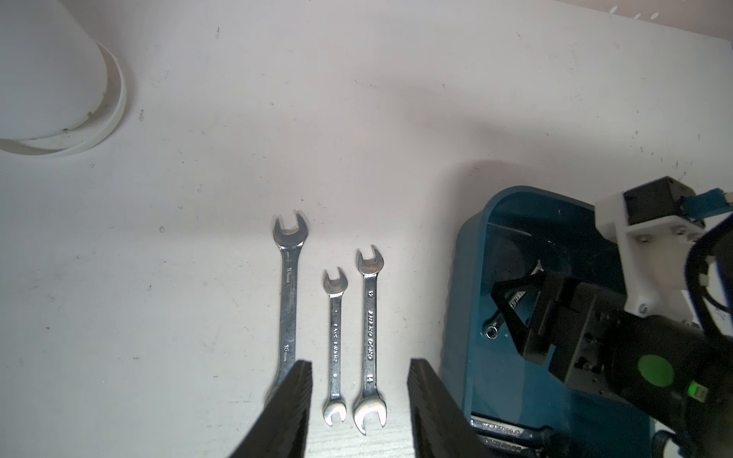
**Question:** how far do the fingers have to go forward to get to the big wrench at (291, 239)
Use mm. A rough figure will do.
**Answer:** 153

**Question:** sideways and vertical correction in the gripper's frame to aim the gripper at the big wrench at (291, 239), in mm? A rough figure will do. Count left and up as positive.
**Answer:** (+69, -36)

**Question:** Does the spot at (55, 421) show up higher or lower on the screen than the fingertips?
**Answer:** lower

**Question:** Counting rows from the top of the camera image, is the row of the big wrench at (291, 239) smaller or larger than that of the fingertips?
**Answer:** smaller

